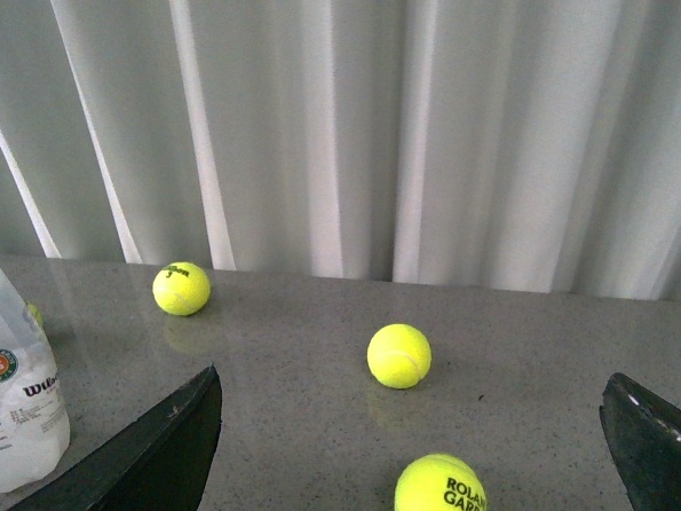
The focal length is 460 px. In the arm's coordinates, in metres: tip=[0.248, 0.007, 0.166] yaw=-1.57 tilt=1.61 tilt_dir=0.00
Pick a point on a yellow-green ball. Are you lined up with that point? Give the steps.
Yellow-green ball: pixel (397, 354)
Where the gripper would land if lowered straight down: below the image
Offset right in the image ~ 0.019 m
Offset up in the image ~ 0.288 m
Image right, in the arm's axes = (cos(yaw), sin(yaw)) = (cos(-1.57), sin(-1.57)) = (0.001, -1.000)
Image up, in the arm's axes = (-sin(yaw), cos(yaw)) = (1.000, 0.001)
Move = offset right * image right + offset up * image up = 0.019 * (0.001, -1.000) + 0.288 * (1.000, 0.001) = (0.288, -0.019) m
New position = tip + move = (0.248, 0.007) + (0.288, -0.019) = (0.536, -0.012) m
Distance to move = sqrt(0.288**2 + (-0.019)**2) = 0.289 m
Lined up (within 0.02 m)? 0.289 >= 0.02, so no
